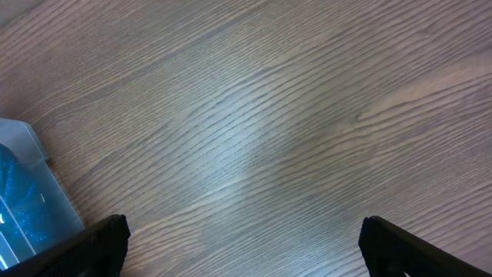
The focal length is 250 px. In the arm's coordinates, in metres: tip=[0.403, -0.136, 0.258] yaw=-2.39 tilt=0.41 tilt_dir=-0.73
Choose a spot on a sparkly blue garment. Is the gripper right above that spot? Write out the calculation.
Sparkly blue garment: pixel (21, 195)
Where the gripper would land: (252, 157)
Gap right in the picture ≈ -0.295 m
Gap up in the picture ≈ -0.046 m
Picture right, in the arm's axes = (cos(yaw), sin(yaw)) = (cos(-2.39), sin(-2.39)) = (-0.731, -0.683)
Picture up, in the arm's axes = (-sin(yaw), cos(yaw)) = (0.683, -0.731)
Move = gap right * picture right + gap up * picture up = -0.295 * (-0.731, -0.683) + (-0.046) * (0.683, -0.731) = (0.184, 0.235) m
Target = tip + move = (0.403, -0.136) + (0.184, 0.235) = (0.587, 0.099) m
Distance to move = sqrt(0.184^2 + 0.235^2) = 0.298 m
Lined up (within 0.02 m)? 0.298 >= 0.02, so no
